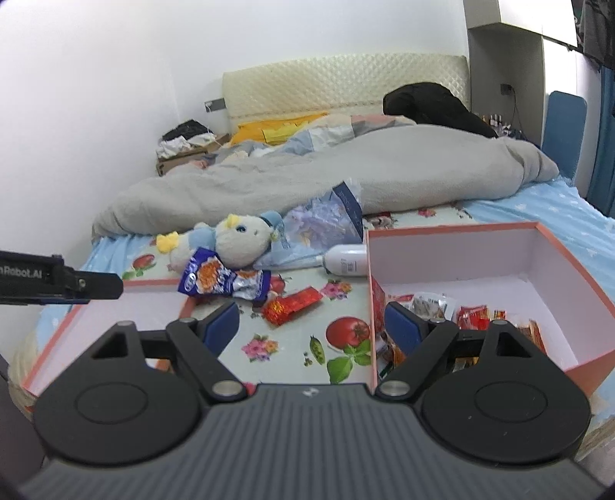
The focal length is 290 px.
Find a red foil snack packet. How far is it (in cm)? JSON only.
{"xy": [291, 305], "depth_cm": 47.7}
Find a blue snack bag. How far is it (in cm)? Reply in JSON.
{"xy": [218, 282], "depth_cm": 51.4}
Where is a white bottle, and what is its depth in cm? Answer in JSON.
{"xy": [346, 262], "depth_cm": 52.4}
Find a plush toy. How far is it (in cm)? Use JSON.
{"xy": [227, 242], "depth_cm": 56.4}
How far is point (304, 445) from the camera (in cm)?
4.1
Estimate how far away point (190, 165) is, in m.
1.142
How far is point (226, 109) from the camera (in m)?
2.036
